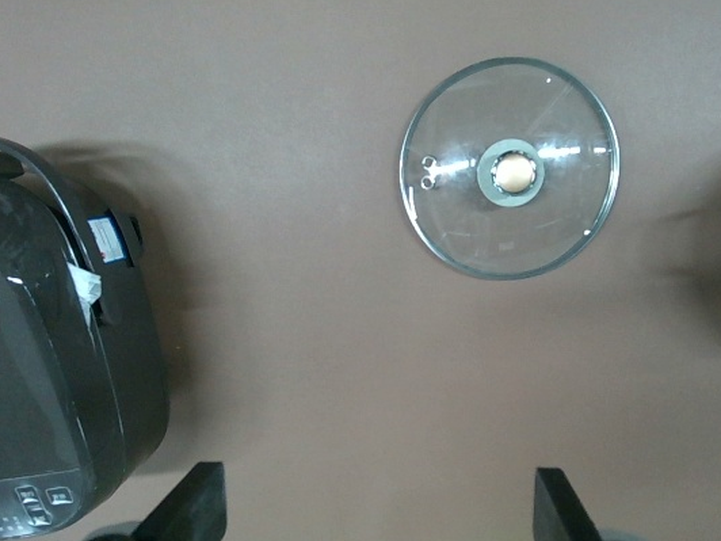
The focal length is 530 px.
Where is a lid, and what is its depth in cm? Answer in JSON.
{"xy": [510, 156], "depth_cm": 56.8}
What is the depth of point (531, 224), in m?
0.598
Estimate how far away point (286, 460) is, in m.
0.672
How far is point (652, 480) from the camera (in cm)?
66.1
